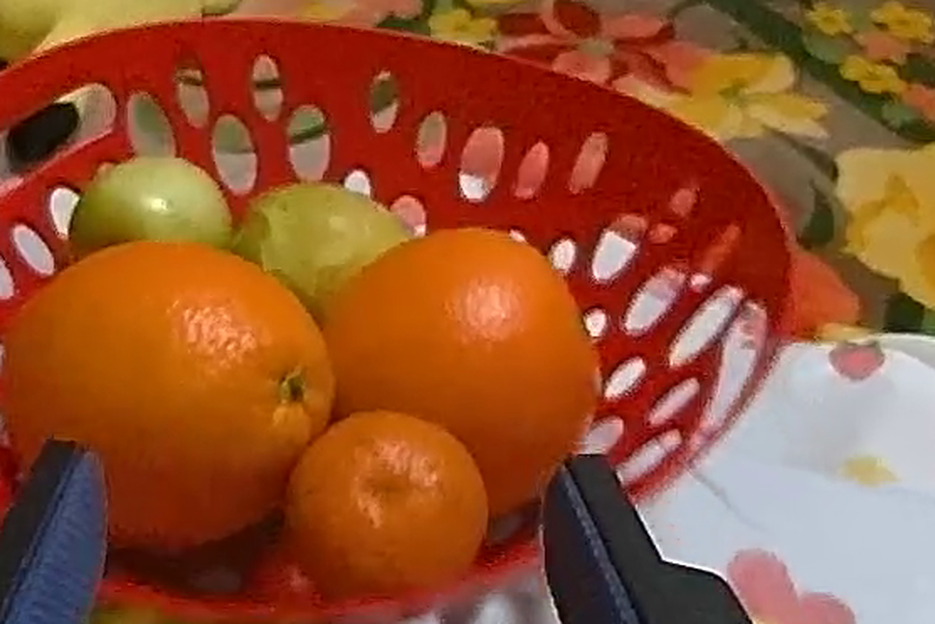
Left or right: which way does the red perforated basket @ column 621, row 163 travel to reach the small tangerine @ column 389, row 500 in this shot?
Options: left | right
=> left
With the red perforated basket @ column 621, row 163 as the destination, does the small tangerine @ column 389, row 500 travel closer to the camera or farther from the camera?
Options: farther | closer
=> farther
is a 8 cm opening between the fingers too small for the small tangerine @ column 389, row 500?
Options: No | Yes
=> No
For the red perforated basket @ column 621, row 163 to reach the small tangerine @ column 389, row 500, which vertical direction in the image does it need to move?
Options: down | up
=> down
